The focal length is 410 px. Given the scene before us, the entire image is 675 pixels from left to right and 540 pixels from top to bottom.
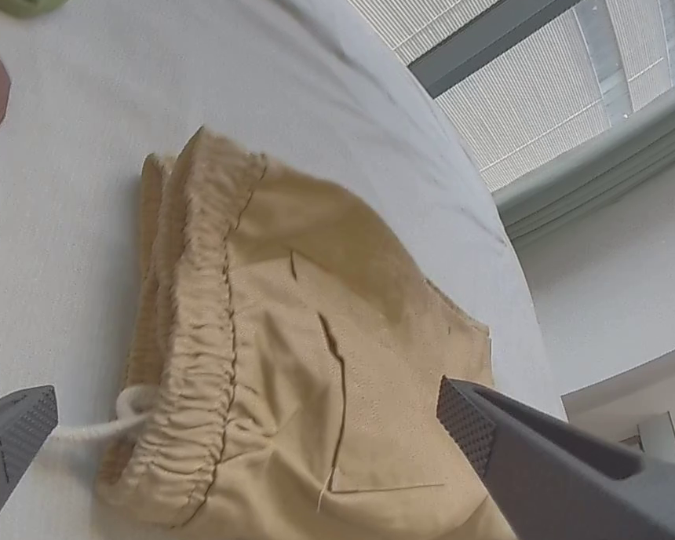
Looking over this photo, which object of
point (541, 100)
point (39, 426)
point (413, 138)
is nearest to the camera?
point (39, 426)

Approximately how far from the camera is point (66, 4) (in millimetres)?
171

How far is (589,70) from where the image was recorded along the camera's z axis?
4.838ft

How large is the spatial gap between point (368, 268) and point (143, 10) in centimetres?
24.3

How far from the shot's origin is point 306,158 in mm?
342

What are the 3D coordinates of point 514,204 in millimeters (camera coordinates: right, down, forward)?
(805, -269, 1808)

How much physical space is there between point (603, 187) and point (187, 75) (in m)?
2.04

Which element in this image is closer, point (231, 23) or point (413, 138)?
point (231, 23)

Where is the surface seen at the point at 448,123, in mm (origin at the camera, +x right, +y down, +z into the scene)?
(412, -504, 1401)

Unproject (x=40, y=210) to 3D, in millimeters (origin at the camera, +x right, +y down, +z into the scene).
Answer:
(-120, -20, 136)

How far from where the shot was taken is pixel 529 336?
0.93 meters

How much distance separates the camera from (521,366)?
722 mm

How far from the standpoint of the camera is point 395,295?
307 millimetres

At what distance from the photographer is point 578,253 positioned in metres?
1.91

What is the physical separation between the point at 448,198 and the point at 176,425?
0.73m

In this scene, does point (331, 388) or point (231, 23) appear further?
point (231, 23)

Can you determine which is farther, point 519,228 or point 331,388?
point 519,228

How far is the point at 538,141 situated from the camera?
5.692 ft

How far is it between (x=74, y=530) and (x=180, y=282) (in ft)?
0.32

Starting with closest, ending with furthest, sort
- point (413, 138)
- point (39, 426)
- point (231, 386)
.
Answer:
point (39, 426), point (231, 386), point (413, 138)

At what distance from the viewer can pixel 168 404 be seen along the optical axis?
0.12 metres

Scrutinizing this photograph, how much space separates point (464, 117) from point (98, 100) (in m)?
1.59

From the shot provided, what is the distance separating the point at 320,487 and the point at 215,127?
0.22 m
